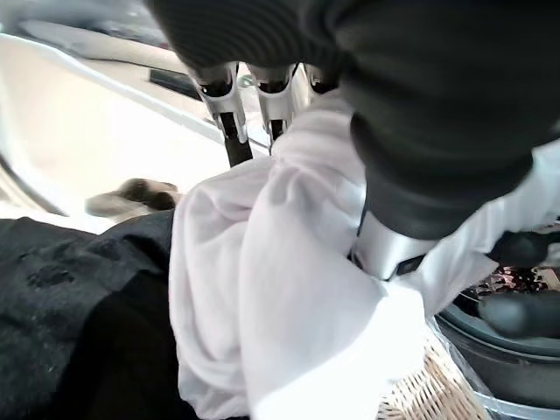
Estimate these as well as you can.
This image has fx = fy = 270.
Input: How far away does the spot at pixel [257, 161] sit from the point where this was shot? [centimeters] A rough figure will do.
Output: 12 cm
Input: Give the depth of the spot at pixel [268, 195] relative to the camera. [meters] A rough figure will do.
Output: 0.10 m
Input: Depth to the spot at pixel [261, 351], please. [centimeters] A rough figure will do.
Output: 9 cm
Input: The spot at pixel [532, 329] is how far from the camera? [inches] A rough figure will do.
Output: 4 in
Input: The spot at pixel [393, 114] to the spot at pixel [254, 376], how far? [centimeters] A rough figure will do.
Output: 9 cm
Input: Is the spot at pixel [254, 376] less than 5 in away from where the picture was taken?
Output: yes
